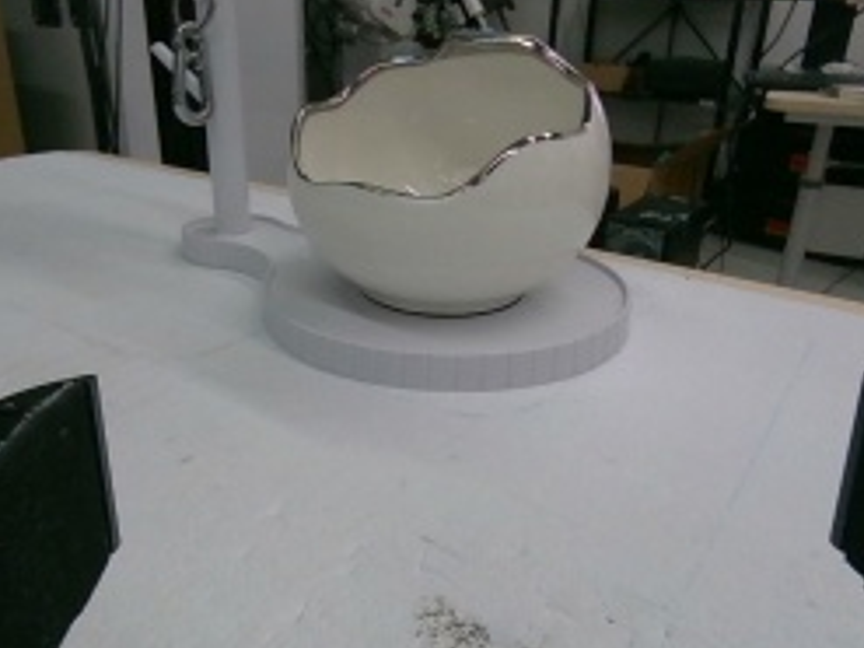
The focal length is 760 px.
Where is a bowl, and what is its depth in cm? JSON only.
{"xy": [449, 155], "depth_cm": 36.6}
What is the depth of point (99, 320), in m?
0.345
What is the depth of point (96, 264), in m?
0.421
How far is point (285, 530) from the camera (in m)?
0.213
